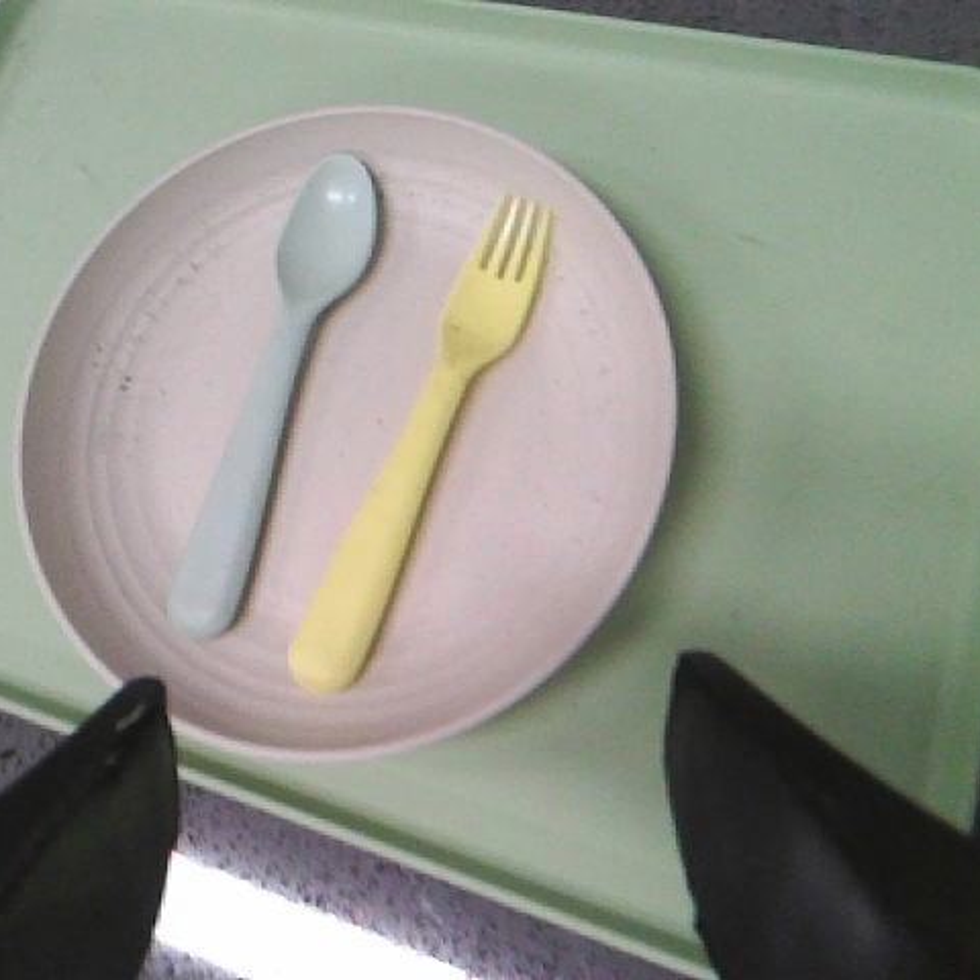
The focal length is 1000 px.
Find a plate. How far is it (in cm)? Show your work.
Location: (546, 501)
Endpoints: (21, 432), (672, 432)
Apparent size = 672 − 21 = 651 px
Real size ≈ 19.7 cm
Distance from the camera = focal length × real size / apparent size = 1000 × 19.7 / 651 = 30.3 cm
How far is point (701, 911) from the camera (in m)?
0.106
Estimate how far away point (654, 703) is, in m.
0.277
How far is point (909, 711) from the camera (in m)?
0.263
